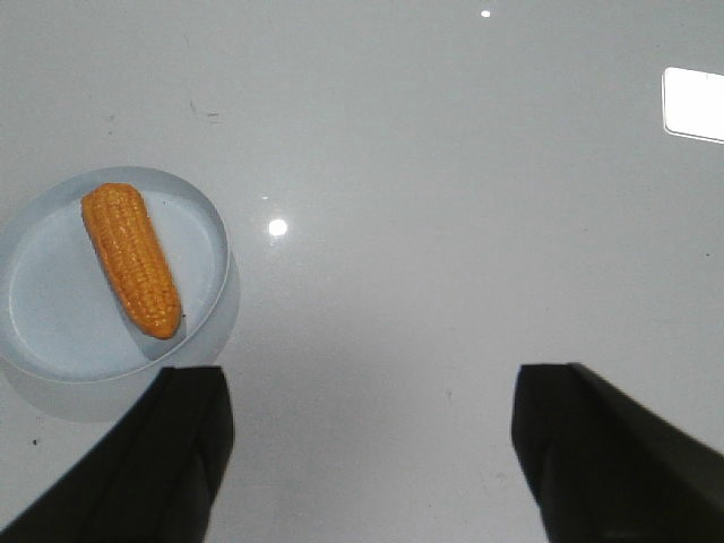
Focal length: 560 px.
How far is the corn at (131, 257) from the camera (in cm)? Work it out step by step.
Actual size ≈ 12.9 cm
Opposite edges: (103, 184), (162, 338)
Apparent size = √((162 − 103)² + (338 − 184)²) = 165 px
Depth = focal length × actual size ÷ apparent size = 560 × 12.9 ÷ 165 = 43.8 cm
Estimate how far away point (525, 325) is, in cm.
42.9
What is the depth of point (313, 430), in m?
0.391
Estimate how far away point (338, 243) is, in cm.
45.9
